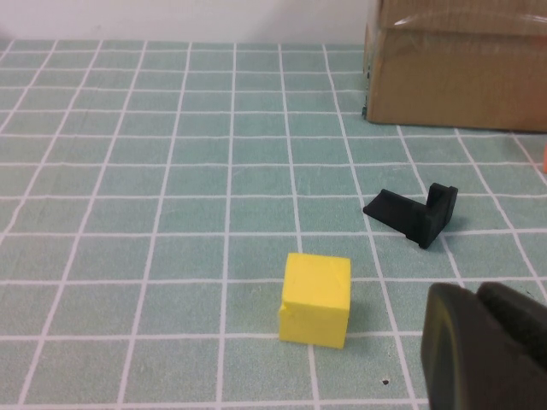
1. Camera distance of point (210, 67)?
0.532 m.
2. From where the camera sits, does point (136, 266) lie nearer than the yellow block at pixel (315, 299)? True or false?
False.
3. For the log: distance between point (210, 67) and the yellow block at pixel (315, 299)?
0.344 m.
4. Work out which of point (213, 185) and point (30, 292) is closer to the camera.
Point (30, 292).
